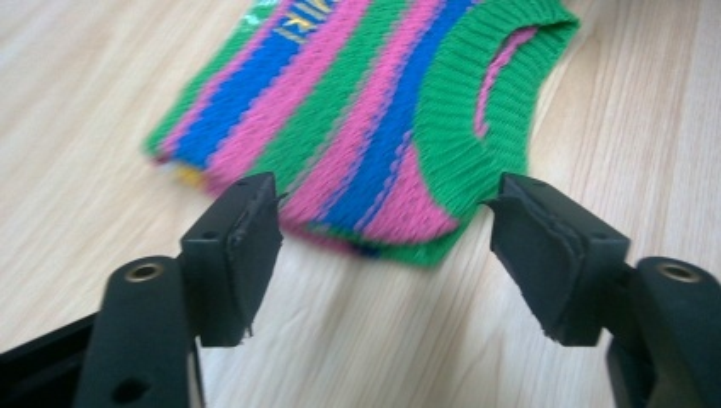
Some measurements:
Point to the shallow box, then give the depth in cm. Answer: Shallow box not found
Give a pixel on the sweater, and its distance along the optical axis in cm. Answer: (366,128), 15.2 centimetres
